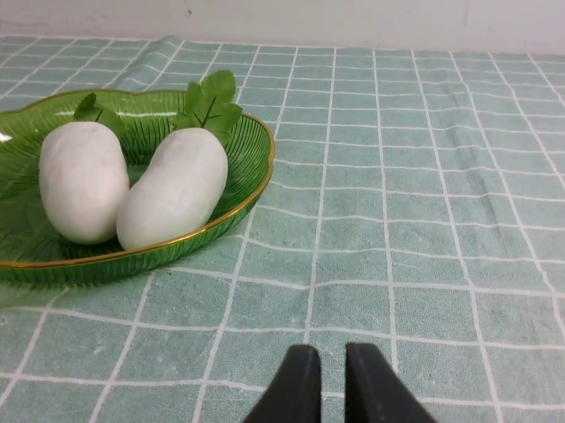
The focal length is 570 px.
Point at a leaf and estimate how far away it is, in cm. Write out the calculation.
Position in the image: (212, 112)
Edges: (186, 93), (240, 116)
Apparent size = sqrt((240 - 186)^2 + (116 - 93)^2) = 59 px
Physical size ≈ 4.6 cm
Distance from the camera = focal length * physical size / apparent size = 570 * 4.6 / 59 = 44.4 cm
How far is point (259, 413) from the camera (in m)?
0.09
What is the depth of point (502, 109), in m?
0.59
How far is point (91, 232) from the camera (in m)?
0.36
